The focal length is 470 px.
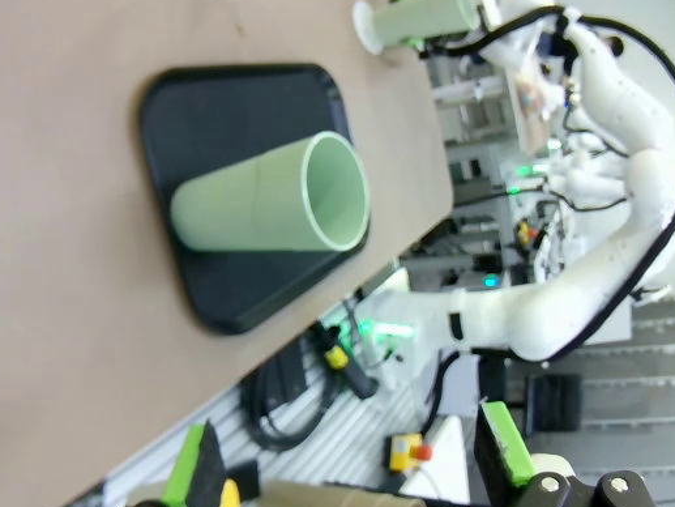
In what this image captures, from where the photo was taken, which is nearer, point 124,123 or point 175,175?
point 124,123

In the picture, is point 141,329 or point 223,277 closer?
point 141,329

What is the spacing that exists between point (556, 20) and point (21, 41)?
0.834m

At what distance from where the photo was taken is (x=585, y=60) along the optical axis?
72.5 centimetres

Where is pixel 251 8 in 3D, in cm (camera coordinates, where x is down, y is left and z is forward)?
(-29.1, 10.0, 50.7)

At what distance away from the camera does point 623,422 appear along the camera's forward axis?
2.868 metres

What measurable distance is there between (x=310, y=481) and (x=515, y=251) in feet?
5.665

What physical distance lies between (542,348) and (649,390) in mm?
3329

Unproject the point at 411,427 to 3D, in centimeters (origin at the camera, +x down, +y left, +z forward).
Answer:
(42.9, -18.6, 111.0)

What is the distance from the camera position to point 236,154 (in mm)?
478

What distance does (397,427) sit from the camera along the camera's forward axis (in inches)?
41.35

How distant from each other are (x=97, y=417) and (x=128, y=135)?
237mm

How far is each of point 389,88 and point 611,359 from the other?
380.4cm

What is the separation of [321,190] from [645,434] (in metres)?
3.417

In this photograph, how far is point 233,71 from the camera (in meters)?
0.465

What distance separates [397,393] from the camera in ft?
3.484

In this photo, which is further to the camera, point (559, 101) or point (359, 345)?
point (559, 101)

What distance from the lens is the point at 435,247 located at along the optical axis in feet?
9.248

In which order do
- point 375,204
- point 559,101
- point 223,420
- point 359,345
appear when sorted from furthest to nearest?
point 559,101
point 359,345
point 375,204
point 223,420

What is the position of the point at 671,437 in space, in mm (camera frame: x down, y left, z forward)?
(1254, -2316, 2513)

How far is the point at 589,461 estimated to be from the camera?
2683mm

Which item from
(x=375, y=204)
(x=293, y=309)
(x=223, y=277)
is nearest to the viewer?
(x=223, y=277)

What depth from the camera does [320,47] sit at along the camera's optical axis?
2.048 ft
